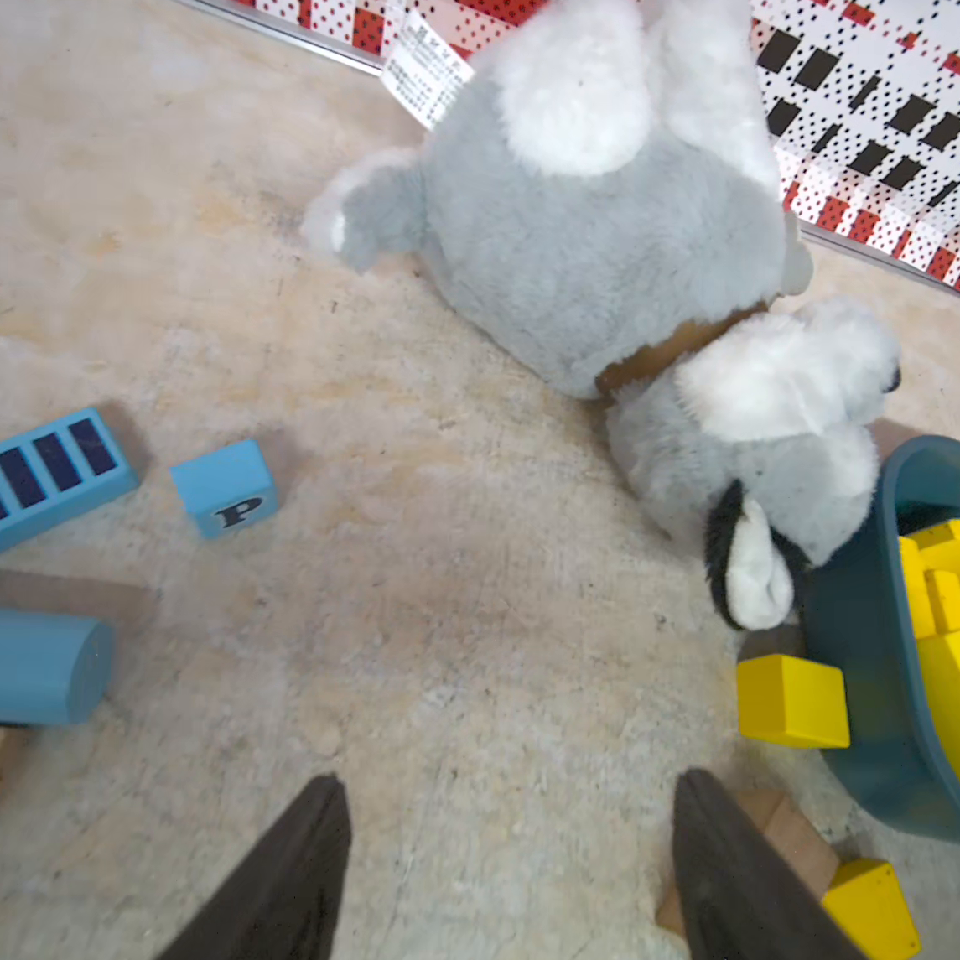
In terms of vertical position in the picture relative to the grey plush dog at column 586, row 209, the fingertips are further down.
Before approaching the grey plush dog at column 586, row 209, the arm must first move 29mm to the right and 78mm up.
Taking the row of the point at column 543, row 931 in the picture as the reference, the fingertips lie above it.
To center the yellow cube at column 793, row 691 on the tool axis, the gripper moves 115mm to the right and 85mm down.
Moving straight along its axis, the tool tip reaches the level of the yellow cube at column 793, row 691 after 105mm.
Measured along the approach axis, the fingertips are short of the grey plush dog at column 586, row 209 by 164mm.
